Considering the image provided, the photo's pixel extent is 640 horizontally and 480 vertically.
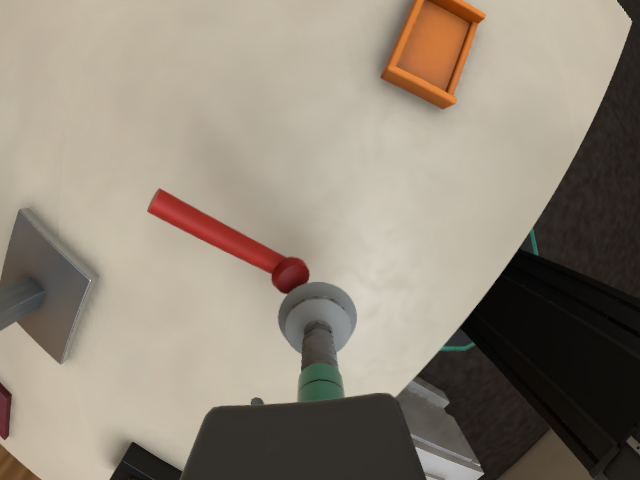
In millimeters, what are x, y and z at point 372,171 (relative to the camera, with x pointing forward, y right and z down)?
(242, 39, -51)

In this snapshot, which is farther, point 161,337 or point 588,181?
point 588,181

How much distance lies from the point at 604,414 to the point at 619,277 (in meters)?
1.405

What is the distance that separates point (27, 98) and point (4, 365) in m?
0.327

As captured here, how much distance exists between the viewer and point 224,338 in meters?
0.264

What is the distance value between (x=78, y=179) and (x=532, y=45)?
42.3cm

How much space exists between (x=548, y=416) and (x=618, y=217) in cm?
133.5

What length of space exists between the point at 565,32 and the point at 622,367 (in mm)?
493

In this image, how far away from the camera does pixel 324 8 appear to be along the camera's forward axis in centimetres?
21.6

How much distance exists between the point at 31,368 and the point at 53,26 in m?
0.376

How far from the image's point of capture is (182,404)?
0.277m

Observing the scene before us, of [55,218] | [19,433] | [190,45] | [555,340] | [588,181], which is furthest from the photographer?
[588,181]

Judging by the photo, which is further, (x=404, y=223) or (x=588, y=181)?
(x=588, y=181)

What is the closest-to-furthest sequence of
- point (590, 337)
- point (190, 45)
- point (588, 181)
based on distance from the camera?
point (190, 45), point (590, 337), point (588, 181)

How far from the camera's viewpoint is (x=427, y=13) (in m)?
0.213

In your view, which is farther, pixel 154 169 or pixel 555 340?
pixel 555 340

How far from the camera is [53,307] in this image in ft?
0.784

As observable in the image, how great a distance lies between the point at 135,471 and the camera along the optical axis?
258 millimetres

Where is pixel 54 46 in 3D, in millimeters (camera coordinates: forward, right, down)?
(206, -253, -184)

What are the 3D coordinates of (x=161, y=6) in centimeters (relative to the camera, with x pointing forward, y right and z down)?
(20.8, -13.3, -19.6)

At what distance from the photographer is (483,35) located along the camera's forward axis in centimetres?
22.2

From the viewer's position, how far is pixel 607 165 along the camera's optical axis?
1098 mm

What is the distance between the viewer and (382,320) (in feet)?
0.871
